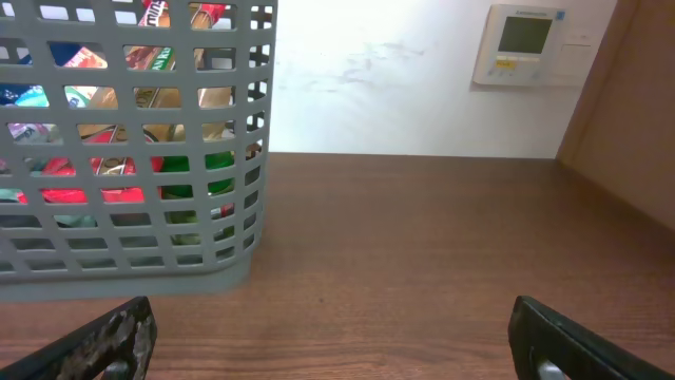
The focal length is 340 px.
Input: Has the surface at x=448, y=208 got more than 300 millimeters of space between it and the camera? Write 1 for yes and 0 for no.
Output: 1
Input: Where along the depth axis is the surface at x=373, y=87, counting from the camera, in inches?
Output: approximately 22.8 inches
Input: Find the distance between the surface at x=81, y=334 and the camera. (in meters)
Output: approximately 0.068 meters
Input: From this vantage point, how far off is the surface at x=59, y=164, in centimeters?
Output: approximately 22.2 centimeters
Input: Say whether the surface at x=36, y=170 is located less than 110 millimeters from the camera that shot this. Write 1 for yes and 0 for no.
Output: 0
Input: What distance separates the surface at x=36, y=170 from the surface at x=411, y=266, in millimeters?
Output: approximately 333 millimeters
